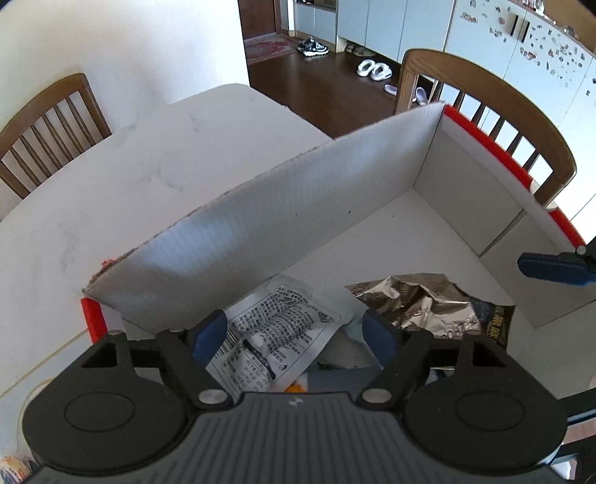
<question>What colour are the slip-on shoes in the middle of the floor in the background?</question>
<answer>White</answer>
<question>camera to the white cardboard box located at (298, 208) longer than camera to the spot at pixel (355, 125)?</question>
<answer>No.</answer>
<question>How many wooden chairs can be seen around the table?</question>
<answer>Two</answer>
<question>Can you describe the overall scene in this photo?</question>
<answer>An open cardboard box containing a printed packet and a shiny crumpled packet sits on a pale table, with a dark gripper reaching in from the bottom of the view. Wooden chairs with slatted backs stand around the table. Behind them are a dark wooden floor with shoes on it, a row of pale cabinets and a brown door.</answer>
